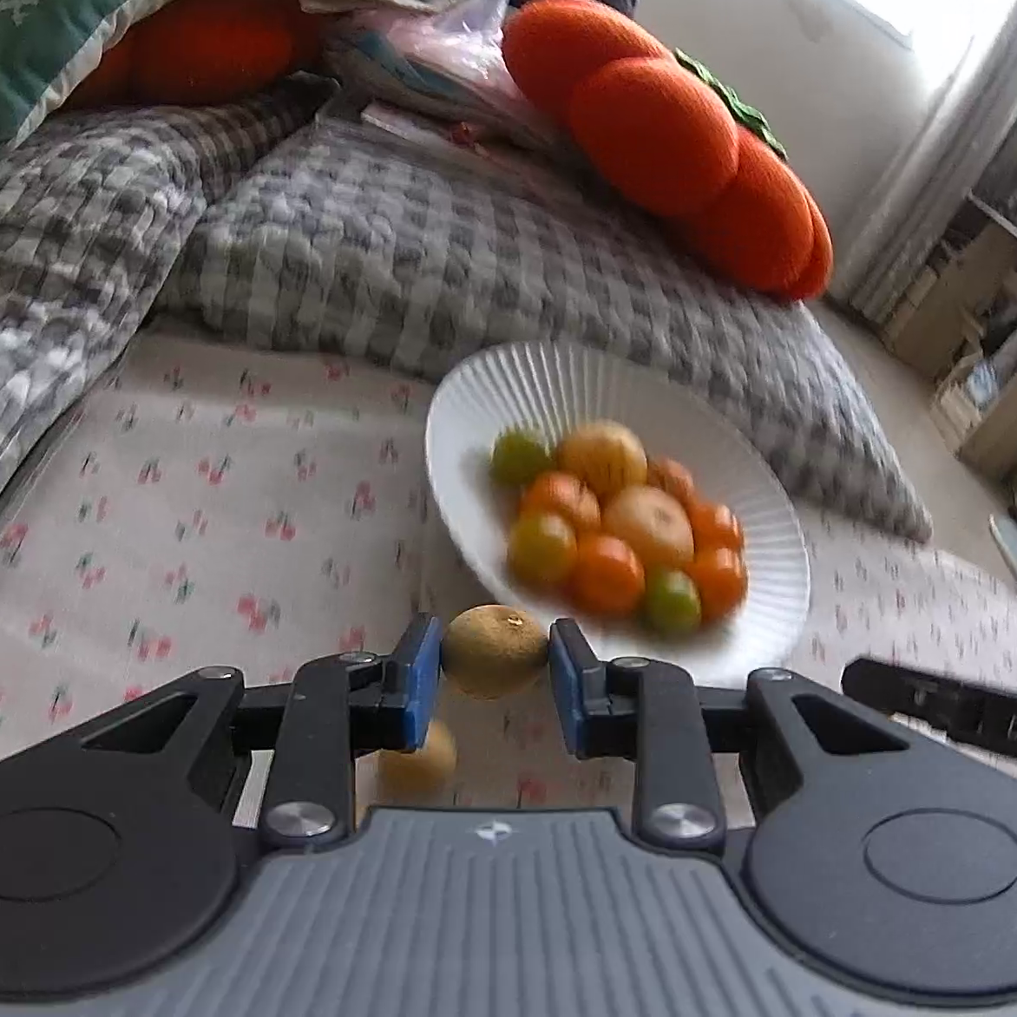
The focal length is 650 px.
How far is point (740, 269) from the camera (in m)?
0.461
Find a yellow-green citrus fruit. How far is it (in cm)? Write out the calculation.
Position in the image: (494, 652)
Opposite edges: (495, 605), (495, 698)
Span in pixels = 698 - 605 = 93 px
Physical span ≈ 2.2 cm
Distance from the camera = focal length · physical span / span in pixels = 650 · 2.2 / 93 = 15.4 cm
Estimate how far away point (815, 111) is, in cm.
180.0
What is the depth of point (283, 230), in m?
0.326
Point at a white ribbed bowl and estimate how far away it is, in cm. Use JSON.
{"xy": [685, 401], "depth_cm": 37.9}
